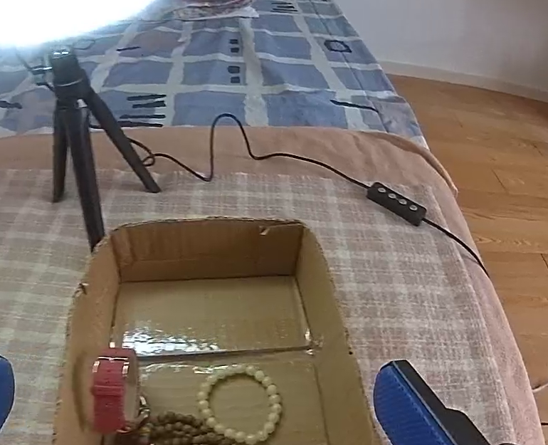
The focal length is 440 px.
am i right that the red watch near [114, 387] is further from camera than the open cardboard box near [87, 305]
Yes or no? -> no
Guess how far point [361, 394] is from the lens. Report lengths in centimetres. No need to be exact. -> 24 centimetres
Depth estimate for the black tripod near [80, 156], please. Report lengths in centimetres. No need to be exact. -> 34 centimetres
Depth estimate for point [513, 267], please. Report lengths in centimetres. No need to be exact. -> 91 centimetres
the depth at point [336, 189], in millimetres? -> 492 millimetres
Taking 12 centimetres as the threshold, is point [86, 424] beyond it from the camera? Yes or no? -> yes
